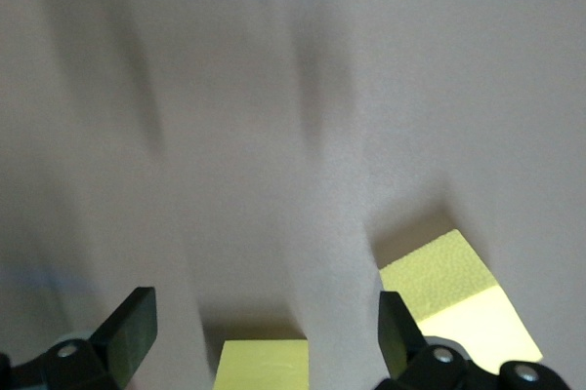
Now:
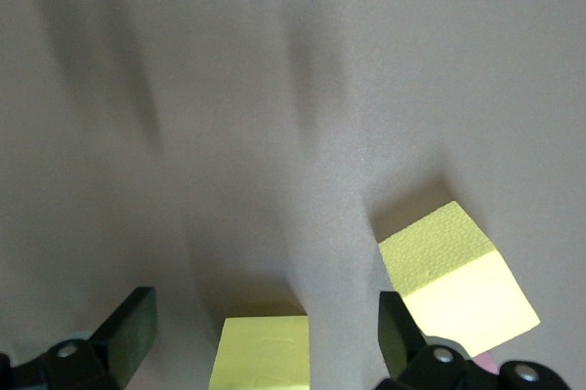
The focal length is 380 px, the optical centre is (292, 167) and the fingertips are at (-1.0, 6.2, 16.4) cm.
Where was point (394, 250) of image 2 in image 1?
[395, 277]
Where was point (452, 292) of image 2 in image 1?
[453, 325]
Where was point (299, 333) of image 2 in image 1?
[298, 359]
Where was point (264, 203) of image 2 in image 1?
[265, 227]
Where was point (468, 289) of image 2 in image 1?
[469, 322]
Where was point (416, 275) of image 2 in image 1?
[417, 306]
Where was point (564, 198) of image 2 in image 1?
[566, 228]
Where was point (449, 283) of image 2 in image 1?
[450, 316]
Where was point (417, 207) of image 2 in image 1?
[419, 234]
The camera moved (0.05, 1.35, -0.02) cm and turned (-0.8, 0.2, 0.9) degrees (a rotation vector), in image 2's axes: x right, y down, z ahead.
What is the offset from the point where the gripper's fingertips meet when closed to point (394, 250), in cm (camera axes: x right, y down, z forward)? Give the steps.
Same point in image 1: (395, 277)
Lens distortion: small
Corrected for the turn = (395, 277) rotated by (0.8, -0.2, -0.9) degrees = (395, 270)
Disparity in y = 270 - 250 = 20 px
Pixels from centre = 270 - 167 = 103 px
Depth = (focal length × move down - pixels from centre × move ahead) / disparity = (380 × 1.35 - 103 × (-0.02)) / 20 = (513 - (-2.06)) / 20 = 515.06 / 20 = 25.8 cm
Right of the camera = (x - centre x) × depth / focal length = (394 - 292) × 25.8 / 380 = 6.9 cm
Down from the camera = (y - centre y) × depth / focal length = (250 - 167) × 25.8 / 380 = 5.6 cm
Offset = (right, down, depth) - fingertips = (6.9, 5.6, 25.8) - (-1.0, 6.2, 16.4) = (7.9, -0.6, 9.4) cm
Between the fingers? no
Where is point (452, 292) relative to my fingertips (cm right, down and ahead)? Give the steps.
Same point in image 1: (453, 325)
Lens distortion: small
Corrected for the turn = (453, 325) rotated by (0.8, -0.2, -0.9) degrees = (453, 316)
Disparity in y = 316 - 292 = 24 px
Pixels from centre = 316 - 167 = 149 px
Depth = (focal length × move down - pixels from centre × move ahead) / disparity = (380 × 1.35 - 149 × (-0.02)) / 24 = (513 - (-2.98)) / 24 = 515.98 / 24 = 21.5 cm
Right of the camera ≈ 9.2 cm
Down from the camera ≈ 7.2 cm
Offset = (right, down, depth) - fingertips = (9.2, 7.2, 21.5) - (-1.0, 6.2, 16.4) = (10.2, 1.0, 5.1) cm
Between the fingers? no
